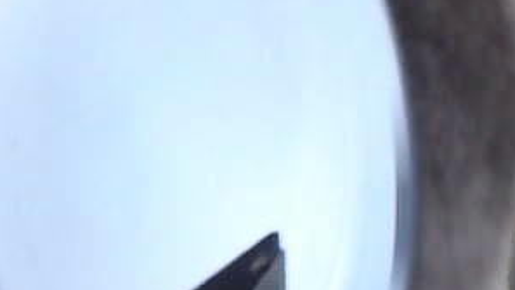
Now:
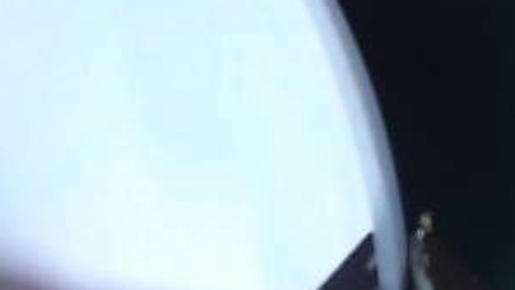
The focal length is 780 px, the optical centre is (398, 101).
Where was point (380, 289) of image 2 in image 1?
on the gripper
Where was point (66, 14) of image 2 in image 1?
out of view
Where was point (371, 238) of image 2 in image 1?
on the gripper
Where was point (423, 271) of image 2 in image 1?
on the gripper
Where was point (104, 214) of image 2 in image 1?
out of view
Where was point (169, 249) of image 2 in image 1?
out of view
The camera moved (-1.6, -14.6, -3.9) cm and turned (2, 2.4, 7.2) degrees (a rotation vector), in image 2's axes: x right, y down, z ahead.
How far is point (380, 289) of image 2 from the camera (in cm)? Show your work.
Match in image 1: it moves with the camera, so can't triangulate
Depth ≈ 11.0 cm
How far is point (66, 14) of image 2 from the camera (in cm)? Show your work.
Match in image 1: out of view, so can't triangulate
Depth ≈ 18.9 cm
